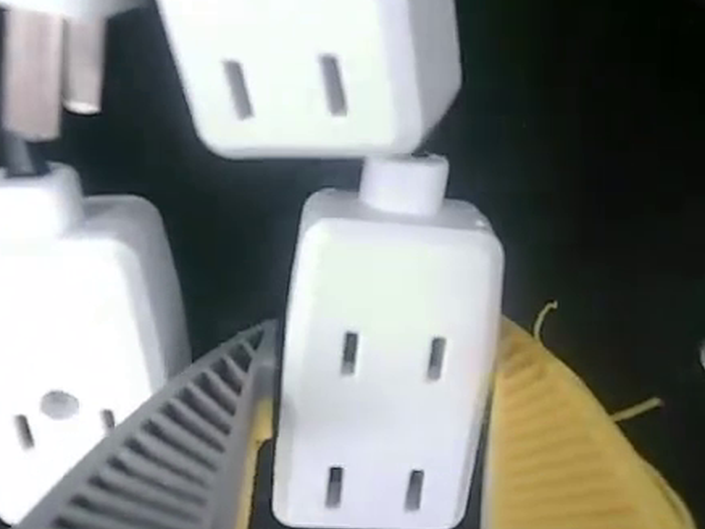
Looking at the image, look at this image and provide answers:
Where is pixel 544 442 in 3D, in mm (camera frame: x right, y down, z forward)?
(26, 24, 99)

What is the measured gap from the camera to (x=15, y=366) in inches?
4.04

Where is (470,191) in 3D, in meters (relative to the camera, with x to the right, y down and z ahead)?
(0.018, -0.011, 0.110)

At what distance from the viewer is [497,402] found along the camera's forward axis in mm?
107

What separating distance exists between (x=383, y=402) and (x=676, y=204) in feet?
0.180

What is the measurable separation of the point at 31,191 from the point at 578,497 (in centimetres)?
7.7

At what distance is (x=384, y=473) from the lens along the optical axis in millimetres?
112

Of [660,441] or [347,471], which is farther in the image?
[660,441]

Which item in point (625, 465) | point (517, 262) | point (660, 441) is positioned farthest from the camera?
point (660, 441)

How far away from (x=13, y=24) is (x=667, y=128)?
0.088 meters

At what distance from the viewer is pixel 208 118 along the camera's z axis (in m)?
0.080

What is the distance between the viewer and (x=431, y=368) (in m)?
0.104

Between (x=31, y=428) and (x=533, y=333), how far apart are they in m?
0.079

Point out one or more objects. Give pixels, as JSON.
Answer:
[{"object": "larger white outlet block", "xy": [294, 2]}]

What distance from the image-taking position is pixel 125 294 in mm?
98

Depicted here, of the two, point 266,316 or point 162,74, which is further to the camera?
point 266,316

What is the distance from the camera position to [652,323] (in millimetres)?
124

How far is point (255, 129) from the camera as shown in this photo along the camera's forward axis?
0.262 feet
